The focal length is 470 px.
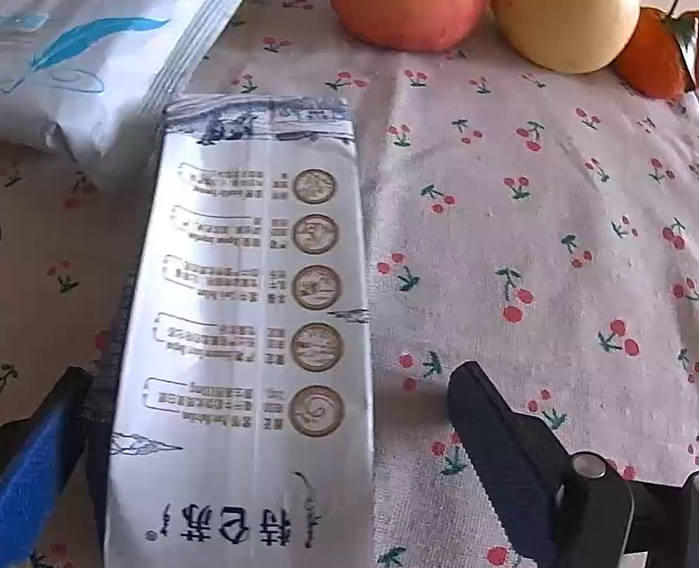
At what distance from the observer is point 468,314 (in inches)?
5.31

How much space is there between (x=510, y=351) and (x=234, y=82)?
0.14 metres

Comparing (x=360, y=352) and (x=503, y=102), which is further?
(x=503, y=102)

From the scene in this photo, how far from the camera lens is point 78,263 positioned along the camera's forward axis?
0.423 ft

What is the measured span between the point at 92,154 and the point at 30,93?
3.1 centimetres

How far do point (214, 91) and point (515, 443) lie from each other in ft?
0.54

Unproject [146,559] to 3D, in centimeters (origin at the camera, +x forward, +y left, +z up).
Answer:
(7.3, 3.6, -5.4)

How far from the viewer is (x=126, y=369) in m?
0.09

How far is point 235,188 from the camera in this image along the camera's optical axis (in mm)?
111

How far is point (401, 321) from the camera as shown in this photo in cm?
13.2

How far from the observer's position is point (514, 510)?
7.9 centimetres

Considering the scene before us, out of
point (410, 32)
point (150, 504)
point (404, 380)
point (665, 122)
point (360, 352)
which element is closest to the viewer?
point (150, 504)

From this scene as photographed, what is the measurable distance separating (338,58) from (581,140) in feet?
0.37

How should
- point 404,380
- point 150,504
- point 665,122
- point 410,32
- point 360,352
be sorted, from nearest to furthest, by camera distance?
point 150,504, point 360,352, point 404,380, point 410,32, point 665,122

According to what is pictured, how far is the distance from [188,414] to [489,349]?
3.31 inches

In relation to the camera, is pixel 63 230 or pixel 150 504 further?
pixel 63 230

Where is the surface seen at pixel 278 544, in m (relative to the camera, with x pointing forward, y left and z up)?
(0.079, 0.011, -0.050)

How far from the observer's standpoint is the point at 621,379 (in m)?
0.13

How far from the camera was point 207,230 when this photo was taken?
0.10m

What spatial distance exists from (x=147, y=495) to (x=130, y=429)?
1.4cm

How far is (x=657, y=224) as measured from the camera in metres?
0.16

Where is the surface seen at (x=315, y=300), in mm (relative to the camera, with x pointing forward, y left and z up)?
(102, 7, -4)

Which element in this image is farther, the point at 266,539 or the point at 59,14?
the point at 59,14
